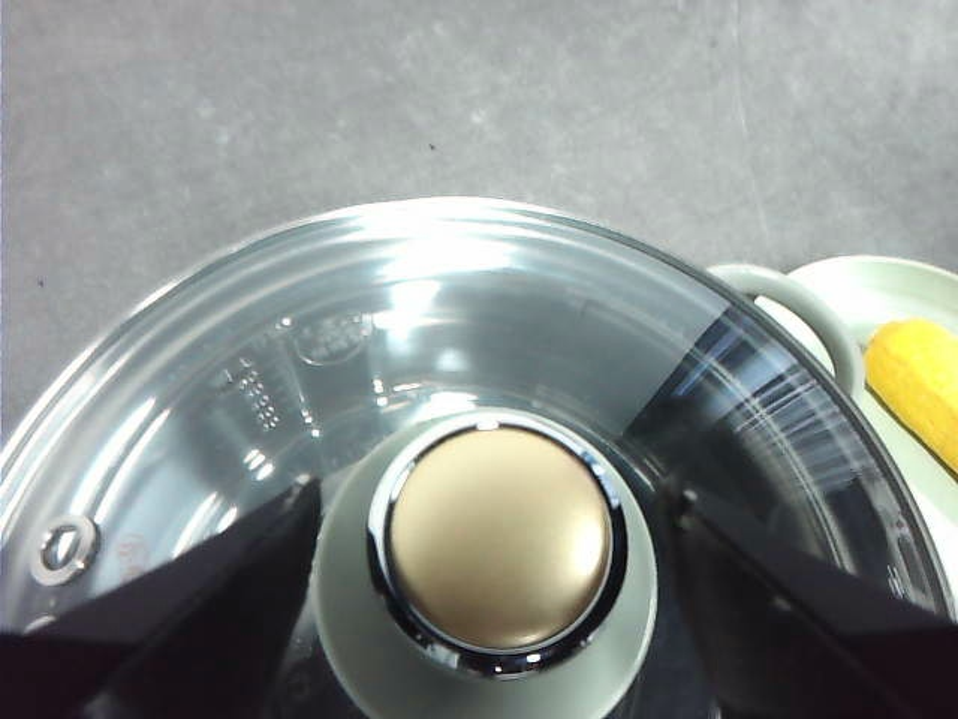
Please say distance from gripper finger tip until the lid near column 357, row 328. Give it in mm. Tell me briefly. My estimate: 113 millimeters.
How far left or right of the fingertips is the corn (mm)? Tell me briefly. 207 millimeters to the right, more or less.
Figure out the distance from the fingertips to the plate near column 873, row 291. Give it in mm. Tell me briefly. Something like 332 millimeters.
How far into the scene is the corn, counting from the camera (mm)? Answer in a sentence. The corn sits about 334 millimeters away.
